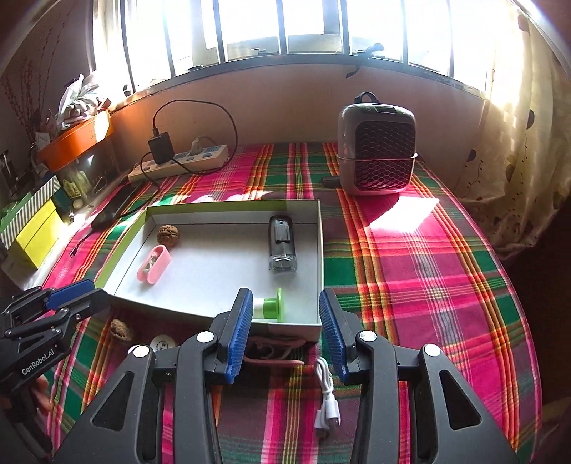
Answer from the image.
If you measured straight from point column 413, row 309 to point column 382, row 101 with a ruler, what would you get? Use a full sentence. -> The Euclidean distance from point column 413, row 309 to point column 382, row 101 measures 449 millimetres.
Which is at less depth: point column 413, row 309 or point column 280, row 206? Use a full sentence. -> Looking at point column 413, row 309 and point column 280, row 206, what sits nearer the lens is point column 413, row 309.
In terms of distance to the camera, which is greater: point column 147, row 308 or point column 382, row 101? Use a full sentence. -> Between point column 147, row 308 and point column 382, row 101, the object deeper in the scene is point column 382, row 101.
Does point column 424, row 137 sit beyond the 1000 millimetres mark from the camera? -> No.
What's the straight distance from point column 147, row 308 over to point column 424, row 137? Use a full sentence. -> Measured point to point, point column 147, row 308 and point column 424, row 137 are 632 millimetres apart.
